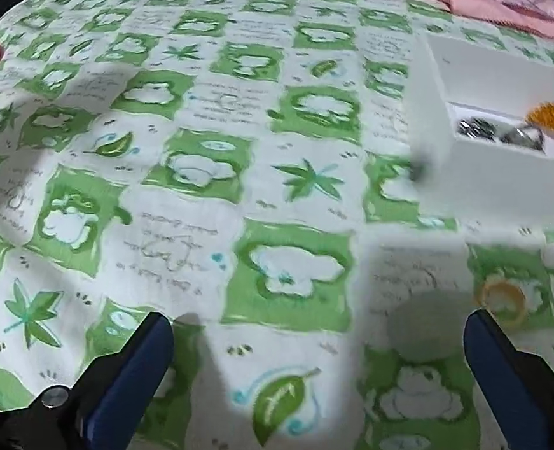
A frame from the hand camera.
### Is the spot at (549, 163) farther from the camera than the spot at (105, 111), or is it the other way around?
spot at (105, 111)

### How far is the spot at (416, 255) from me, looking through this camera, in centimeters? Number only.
15.0

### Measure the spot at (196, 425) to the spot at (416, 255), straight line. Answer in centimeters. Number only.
10.4

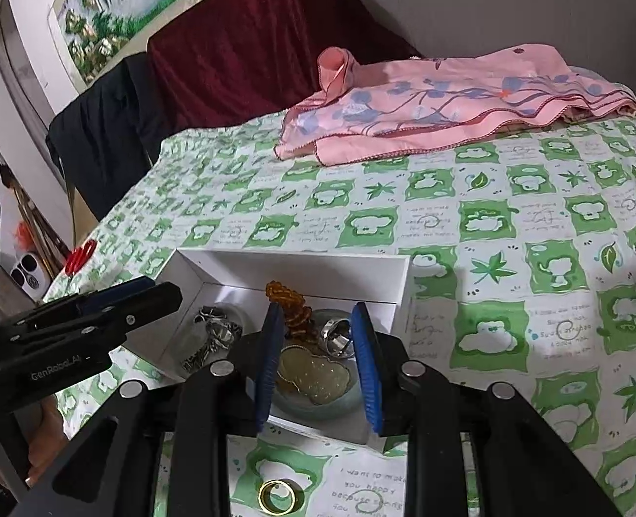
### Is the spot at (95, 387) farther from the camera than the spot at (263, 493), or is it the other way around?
spot at (95, 387)

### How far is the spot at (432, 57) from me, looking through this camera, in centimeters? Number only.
52.1

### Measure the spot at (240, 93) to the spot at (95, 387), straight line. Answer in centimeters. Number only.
55.7

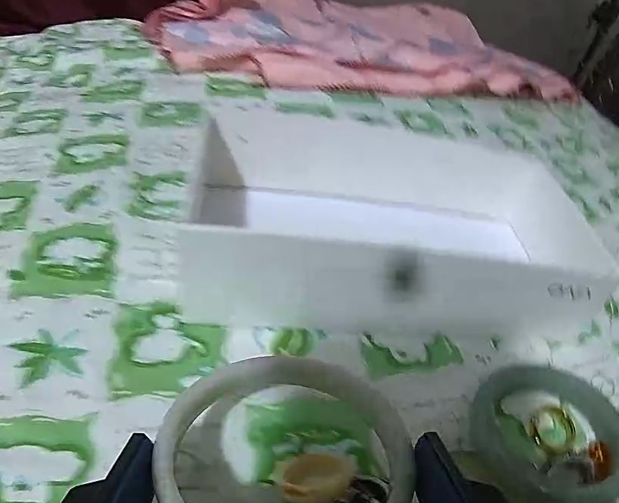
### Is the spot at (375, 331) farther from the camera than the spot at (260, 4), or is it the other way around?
spot at (260, 4)

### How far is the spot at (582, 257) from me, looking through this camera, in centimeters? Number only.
20.1

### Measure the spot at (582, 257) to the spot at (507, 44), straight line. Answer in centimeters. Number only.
78.5

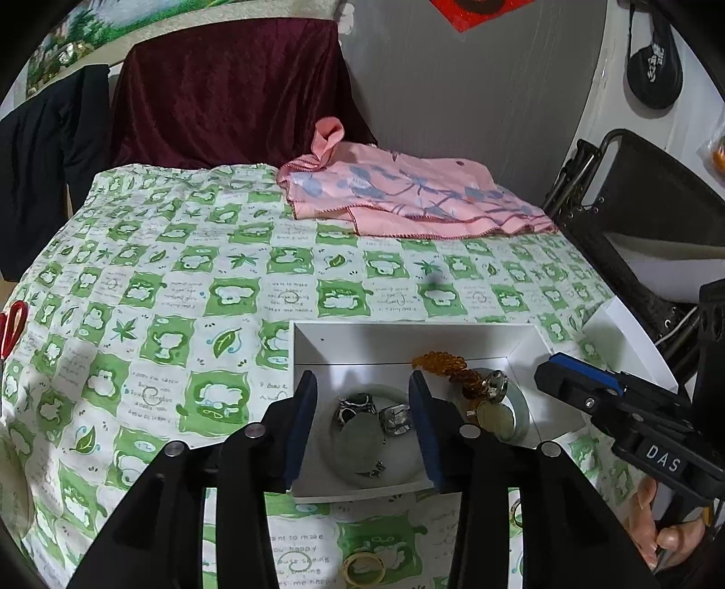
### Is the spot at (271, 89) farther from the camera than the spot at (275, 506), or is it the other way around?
spot at (271, 89)

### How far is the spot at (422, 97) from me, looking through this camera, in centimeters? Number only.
53.5

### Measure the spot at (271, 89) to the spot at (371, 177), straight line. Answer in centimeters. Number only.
23.4

